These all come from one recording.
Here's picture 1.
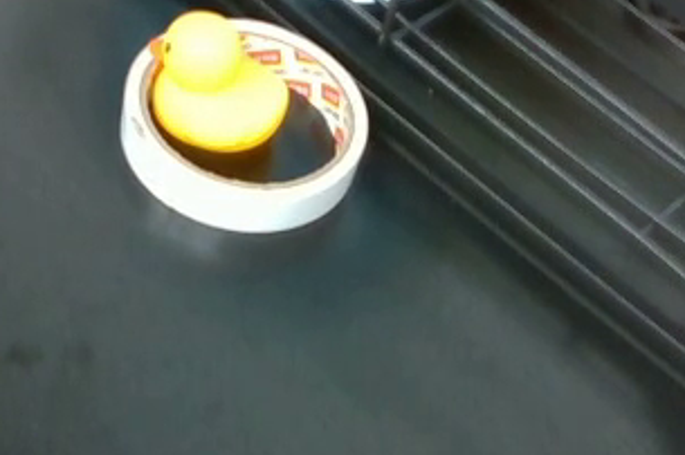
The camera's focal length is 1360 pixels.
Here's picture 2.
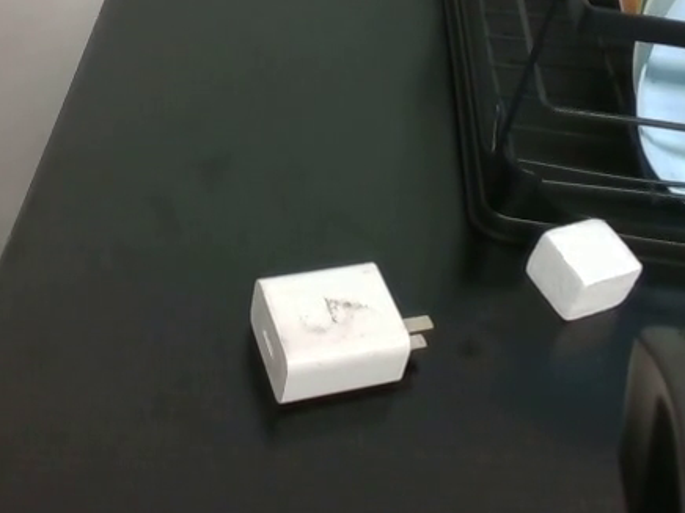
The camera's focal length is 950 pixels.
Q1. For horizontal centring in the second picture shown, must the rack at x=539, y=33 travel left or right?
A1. Left

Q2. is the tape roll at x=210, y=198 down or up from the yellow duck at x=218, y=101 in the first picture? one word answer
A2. Down

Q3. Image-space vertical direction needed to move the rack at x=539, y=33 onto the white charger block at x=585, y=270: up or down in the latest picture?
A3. Down

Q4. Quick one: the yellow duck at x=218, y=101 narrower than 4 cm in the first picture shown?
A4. No

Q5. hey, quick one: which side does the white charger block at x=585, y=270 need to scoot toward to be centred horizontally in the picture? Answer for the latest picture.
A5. Left

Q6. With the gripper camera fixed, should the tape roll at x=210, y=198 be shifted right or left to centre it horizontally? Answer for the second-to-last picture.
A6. Right

